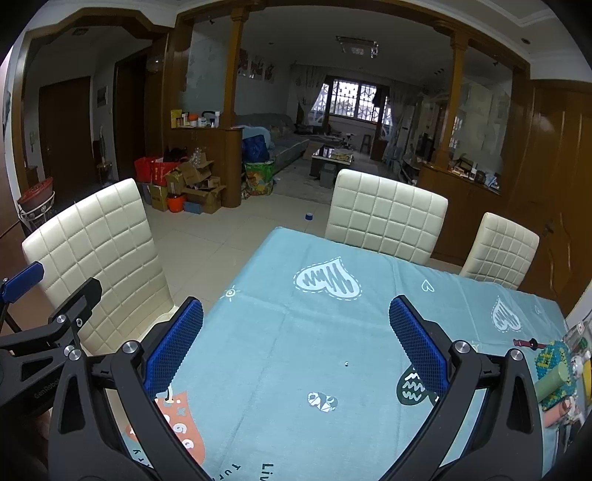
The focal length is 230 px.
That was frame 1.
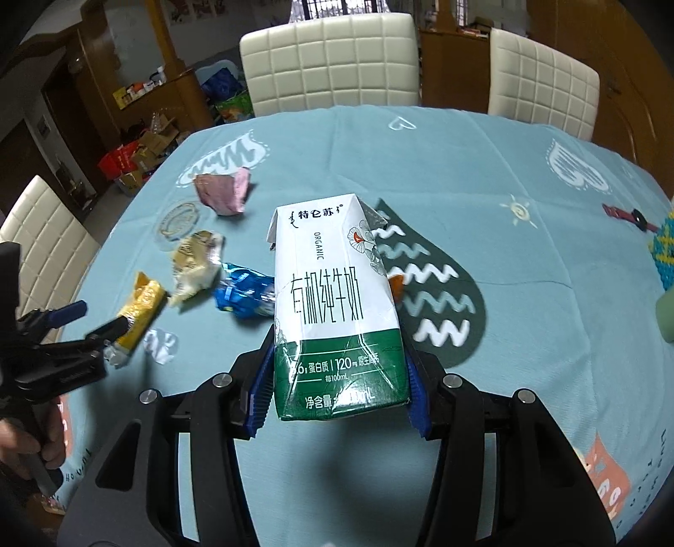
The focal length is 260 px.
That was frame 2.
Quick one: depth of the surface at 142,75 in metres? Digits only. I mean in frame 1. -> 2.14
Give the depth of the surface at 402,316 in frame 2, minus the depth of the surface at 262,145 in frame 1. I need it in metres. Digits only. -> -2.49
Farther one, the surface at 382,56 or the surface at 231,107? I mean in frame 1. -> surface at 382,56
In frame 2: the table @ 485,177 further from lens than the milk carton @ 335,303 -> Yes
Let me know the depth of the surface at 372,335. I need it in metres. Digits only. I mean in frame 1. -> 0.43
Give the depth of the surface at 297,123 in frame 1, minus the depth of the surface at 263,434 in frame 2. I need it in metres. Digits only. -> 5.23
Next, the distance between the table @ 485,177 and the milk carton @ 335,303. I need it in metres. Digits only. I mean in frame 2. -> 0.28
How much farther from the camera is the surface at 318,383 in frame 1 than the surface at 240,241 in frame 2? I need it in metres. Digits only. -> 0.08
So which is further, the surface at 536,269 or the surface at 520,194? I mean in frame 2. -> surface at 520,194
